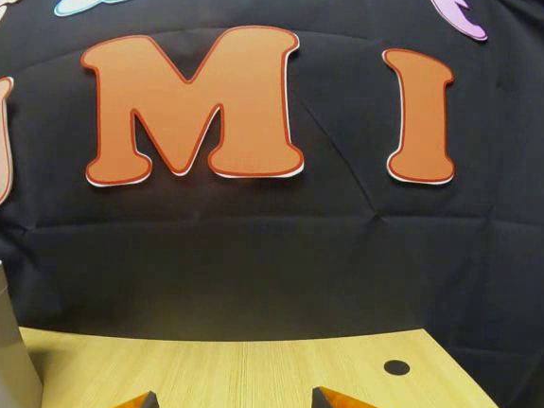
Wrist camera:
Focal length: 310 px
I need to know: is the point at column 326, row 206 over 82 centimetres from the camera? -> No.
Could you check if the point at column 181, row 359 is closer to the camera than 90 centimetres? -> Yes.
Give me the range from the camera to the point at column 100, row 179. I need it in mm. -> 465
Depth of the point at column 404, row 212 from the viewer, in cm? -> 54.1
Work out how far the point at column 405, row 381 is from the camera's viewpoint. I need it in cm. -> 44.0
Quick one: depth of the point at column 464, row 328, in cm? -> 63.2
